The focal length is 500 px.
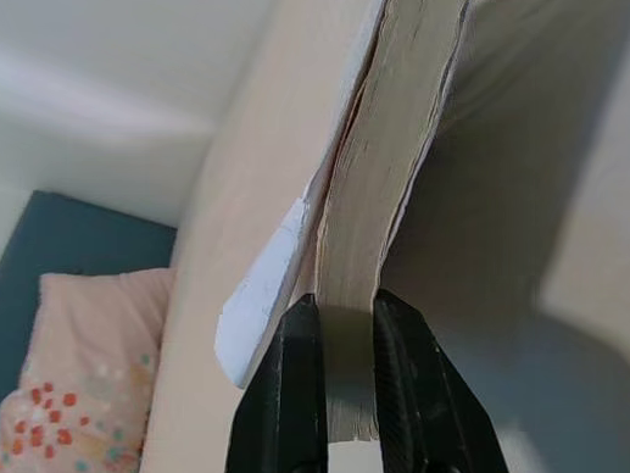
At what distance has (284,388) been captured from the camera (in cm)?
7.5

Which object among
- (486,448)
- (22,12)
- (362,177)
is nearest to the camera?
(486,448)

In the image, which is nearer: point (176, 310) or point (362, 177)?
point (362, 177)

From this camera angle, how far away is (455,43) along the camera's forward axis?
9.9 centimetres

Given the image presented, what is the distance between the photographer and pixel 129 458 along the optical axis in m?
1.027

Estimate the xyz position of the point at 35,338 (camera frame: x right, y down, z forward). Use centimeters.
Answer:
(-66.8, 24.3, 114.2)

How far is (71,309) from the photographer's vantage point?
3.781 ft

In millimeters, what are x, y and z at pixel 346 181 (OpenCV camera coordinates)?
(6, -11, 101)

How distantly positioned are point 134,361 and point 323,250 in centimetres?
112.4

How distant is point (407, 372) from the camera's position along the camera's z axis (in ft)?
0.256

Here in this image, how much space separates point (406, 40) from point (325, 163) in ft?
0.095

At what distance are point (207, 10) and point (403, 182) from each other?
936 millimetres

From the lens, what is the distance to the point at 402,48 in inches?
3.85

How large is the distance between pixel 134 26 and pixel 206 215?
385mm

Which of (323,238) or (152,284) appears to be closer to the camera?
(323,238)

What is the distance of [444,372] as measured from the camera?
0.258ft

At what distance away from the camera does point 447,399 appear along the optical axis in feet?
0.243

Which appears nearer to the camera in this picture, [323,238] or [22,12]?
[323,238]

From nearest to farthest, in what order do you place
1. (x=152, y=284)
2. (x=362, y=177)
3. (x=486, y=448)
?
1. (x=486, y=448)
2. (x=362, y=177)
3. (x=152, y=284)

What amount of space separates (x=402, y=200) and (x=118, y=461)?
3.680 ft

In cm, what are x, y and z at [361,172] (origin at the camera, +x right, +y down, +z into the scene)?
(0.9, -1.3, 10.1)

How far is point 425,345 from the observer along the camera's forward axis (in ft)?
0.273

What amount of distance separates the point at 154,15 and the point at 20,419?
0.890 meters
